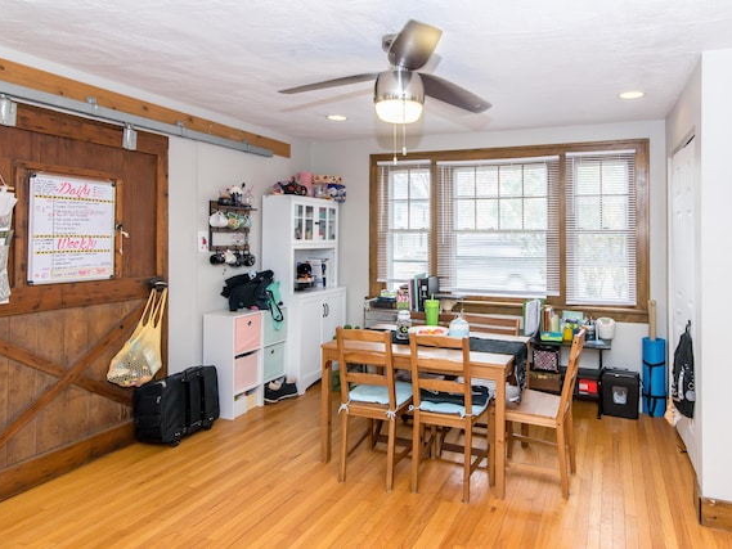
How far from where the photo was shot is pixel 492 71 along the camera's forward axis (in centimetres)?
345

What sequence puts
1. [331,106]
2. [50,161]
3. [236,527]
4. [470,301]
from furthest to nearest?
[470,301]
[331,106]
[50,161]
[236,527]

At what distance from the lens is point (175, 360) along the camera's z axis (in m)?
4.31

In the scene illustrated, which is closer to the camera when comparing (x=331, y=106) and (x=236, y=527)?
(x=236, y=527)

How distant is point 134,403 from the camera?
392 cm

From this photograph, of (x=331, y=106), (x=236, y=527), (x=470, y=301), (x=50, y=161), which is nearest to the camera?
(x=236, y=527)

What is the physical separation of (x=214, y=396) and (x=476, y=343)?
2099 millimetres

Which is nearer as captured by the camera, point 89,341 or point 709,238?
point 709,238

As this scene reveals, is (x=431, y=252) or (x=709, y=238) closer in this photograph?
(x=709, y=238)

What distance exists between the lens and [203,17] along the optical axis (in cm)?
264

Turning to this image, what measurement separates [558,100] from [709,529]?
2970 mm

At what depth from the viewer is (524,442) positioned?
3.88m

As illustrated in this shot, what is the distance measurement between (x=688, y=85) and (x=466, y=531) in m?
3.04

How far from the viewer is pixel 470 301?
5.46 m

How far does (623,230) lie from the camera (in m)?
5.00

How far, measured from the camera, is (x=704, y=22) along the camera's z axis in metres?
2.61

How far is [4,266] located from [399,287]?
347cm

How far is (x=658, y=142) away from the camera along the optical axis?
4.81 metres

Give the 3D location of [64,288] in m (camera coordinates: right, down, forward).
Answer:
(-1.89, 0.09, 3.45)

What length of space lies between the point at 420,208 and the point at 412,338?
2.86 meters

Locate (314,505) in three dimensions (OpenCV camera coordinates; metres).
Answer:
(-0.29, 1.29, 3.07)

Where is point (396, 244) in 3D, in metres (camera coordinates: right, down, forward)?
(0.33, -0.32, 5.90)

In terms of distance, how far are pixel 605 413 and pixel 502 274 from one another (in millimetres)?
1568
